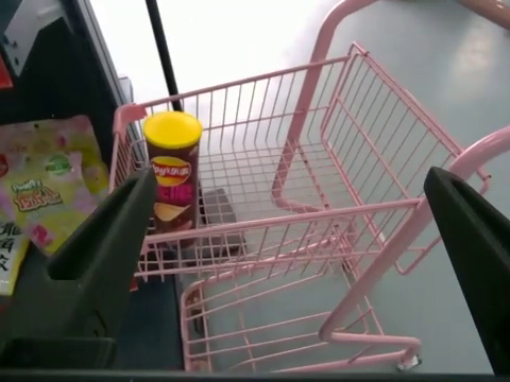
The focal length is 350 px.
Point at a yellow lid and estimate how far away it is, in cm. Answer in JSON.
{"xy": [172, 128], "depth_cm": 41.0}
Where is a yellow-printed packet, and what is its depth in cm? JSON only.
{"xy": [31, 184], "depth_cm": 56.2}
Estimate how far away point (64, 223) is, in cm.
60.5
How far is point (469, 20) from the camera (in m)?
2.765
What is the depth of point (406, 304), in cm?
110.6
